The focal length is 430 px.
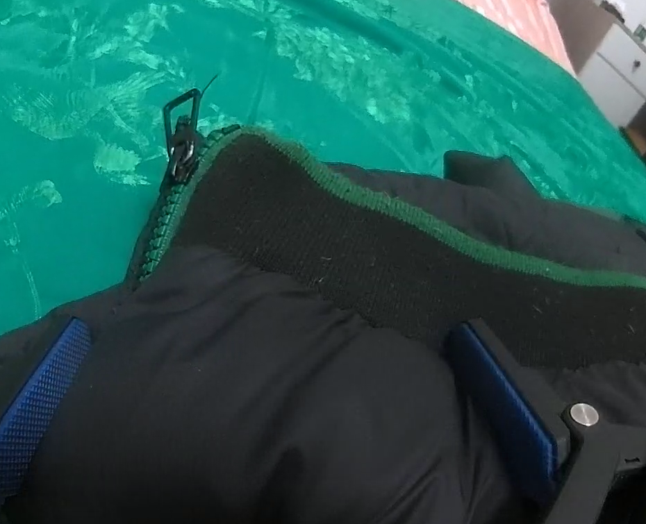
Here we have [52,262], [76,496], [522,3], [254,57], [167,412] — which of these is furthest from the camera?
[522,3]

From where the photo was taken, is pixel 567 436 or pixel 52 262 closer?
pixel 567 436

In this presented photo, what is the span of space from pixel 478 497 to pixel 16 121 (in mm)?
206

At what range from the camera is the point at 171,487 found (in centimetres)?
7.1

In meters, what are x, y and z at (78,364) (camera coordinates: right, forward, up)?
(-0.057, 0.087, -0.027)

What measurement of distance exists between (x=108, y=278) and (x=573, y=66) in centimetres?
175.9

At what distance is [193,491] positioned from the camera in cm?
7.3

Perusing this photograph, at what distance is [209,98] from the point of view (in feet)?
0.664

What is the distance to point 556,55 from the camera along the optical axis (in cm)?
103.5

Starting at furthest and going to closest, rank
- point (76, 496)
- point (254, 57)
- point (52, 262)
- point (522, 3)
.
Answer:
point (522, 3) → point (254, 57) → point (52, 262) → point (76, 496)

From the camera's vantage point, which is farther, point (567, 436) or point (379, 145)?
point (379, 145)

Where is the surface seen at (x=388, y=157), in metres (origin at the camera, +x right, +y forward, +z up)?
(0.040, 0.243, 0.061)

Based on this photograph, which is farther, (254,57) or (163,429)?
(254,57)

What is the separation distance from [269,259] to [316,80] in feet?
0.602

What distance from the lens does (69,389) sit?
80 mm

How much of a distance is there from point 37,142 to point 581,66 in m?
1.744

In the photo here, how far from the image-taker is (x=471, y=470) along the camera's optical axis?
0.264 ft

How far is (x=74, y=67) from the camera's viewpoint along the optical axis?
0.170m

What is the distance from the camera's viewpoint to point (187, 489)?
7.2 centimetres

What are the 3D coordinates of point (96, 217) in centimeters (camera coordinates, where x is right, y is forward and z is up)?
(-8.3, 13.9, 1.5)

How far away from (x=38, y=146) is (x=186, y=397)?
12.6cm

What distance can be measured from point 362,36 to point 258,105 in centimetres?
18.0

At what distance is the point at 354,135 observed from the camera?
9.47 inches
